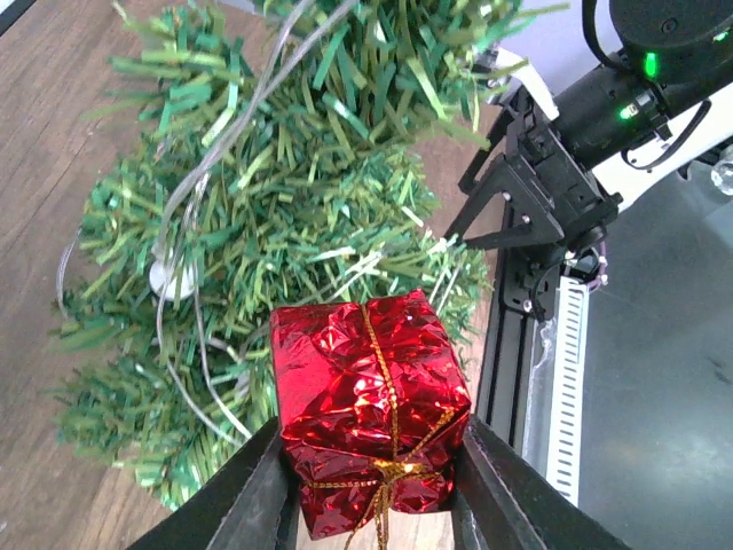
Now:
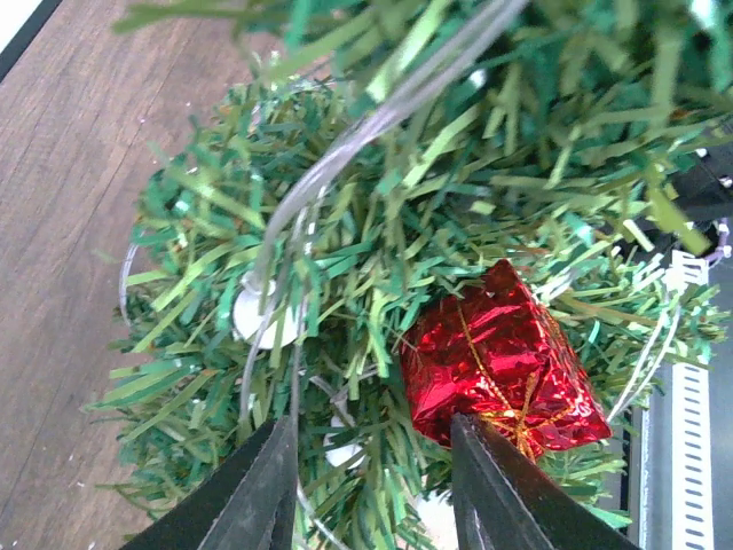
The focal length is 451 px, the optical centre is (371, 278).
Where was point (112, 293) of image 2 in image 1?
[49, 290]
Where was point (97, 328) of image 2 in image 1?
[29, 321]
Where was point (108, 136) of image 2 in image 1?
[55, 145]
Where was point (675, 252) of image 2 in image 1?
[563, 278]
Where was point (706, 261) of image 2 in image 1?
[587, 287]
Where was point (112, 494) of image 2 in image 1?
[29, 477]
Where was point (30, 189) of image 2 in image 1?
out of view
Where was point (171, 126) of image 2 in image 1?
[118, 140]
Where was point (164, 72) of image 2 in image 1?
[115, 91]
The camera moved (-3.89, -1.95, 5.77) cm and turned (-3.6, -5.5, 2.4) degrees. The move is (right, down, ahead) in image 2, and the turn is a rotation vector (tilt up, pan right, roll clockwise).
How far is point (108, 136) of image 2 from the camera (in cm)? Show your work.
Same point in image 1: (55, 145)
Lens distortion: small
With the camera's turn undone = (55, 145) rotated by (3.6, 5.5, -2.4) degrees = (105, 135)
Shift in x = 105 - 108 = -3 px, too small to triangulate
Depth: about 49.5 cm
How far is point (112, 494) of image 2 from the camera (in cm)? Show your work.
Same point in image 1: (29, 477)
Lens distortion: small
With the camera's turn undone = (29, 477) rotated by (3.6, 5.5, -2.4) degrees = (107, 445)
Shift in y = 445 - 494 = -49 px
Pixels from centre = 445 - 278 = 167 px
Depth = (focal length * move down - pixels from centre * move ahead) / shift = (451 * (-1.95) - 167 * 5.77) / (-49) = (-879.45 - 963.59) / (-49) = -1843.04 / (-49) = 37.6 cm
